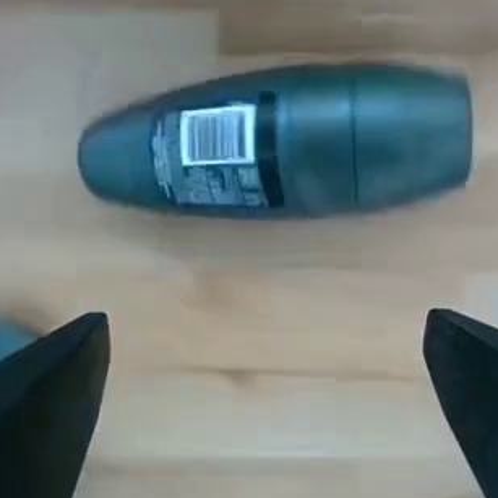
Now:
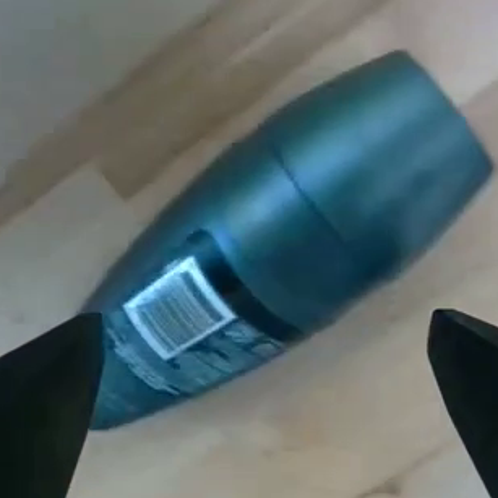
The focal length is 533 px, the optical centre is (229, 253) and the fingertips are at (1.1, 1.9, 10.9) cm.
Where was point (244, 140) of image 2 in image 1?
[329, 65]
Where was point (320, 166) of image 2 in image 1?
[373, 109]
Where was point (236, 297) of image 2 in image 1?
[264, 154]
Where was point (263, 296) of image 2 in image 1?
[282, 166]
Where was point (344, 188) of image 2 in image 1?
[380, 133]
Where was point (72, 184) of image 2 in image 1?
[191, 15]
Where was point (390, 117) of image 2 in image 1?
[431, 110]
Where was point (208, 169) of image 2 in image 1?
[291, 67]
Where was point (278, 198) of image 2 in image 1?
[334, 111]
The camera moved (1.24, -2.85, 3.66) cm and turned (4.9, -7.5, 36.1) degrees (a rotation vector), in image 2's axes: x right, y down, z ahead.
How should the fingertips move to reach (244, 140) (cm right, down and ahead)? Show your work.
Same point in image 1: (329, 65)
Lens distortion: small
Corrected for the turn = (329, 65) rotated by (-4.9, 7.5, -36.1) degrees = (278, 66)
Disparity in y = 66 − 140 = -74 px
Pixels from centre = 66 − 253 = -187 px
Depth = (focal length × move down − pixels from centre × move ahead) / disparity = (533 × (-2.85) − (-187) × 3.66) / (-74) = (-1519.05 − (-684.42)) / (-74) = -834.63 / (-74) = 11.3 cm
Right of the camera = (x − centre x) × depth / focal length = (244 − 229) × 11.3 / 533 = 0.3 cm
Down from the camera = (y − centre y) × depth / focal length = (140 − 253) × 11.3 / 533 = -2.4 cm
From the fingertips = (right, down, depth) − fingertips = (0.3, -2.4, 11.3) − (1.1, 1.9, 10.9) = (-0.8, -4.3, 0.4) cm
Between the fingers? no
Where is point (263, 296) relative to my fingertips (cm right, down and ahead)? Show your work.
Same point in image 1: (282, 166)
Lens distortion: small
Corrected for the turn = (282, 166) rotated by (-4.9, 7.5, -36.1) degrees = (300, 173)
Disparity in y = 173 − 296 = -123 px
Pixels from centre = 173 − 253 = -80 px
Depth = (focal length × move down − pixels from centre × move ahead) / disparity = (533 × (-2.85) − (-80) × 3.66) / (-123) = (-1519.05 − (-292.8)) / (-123) = -1226.25 / (-123) = 10.0 cm
Right of the camera = (x − centre x) × depth / focal length = (263 − 229) × 10.0 / 533 = 0.6 cm
Down from the camera = (y − centre y) × depth / focal length = (296 − 253) × 10.0 / 533 = 0.8 cm
From the fingertips = (right, down, depth) − fingertips = (0.6, 0.8, 10.0) − (1.1, 1.9, 10.9) = (-0.5, -1.1, -0.9) cm
Between the fingers? maybe
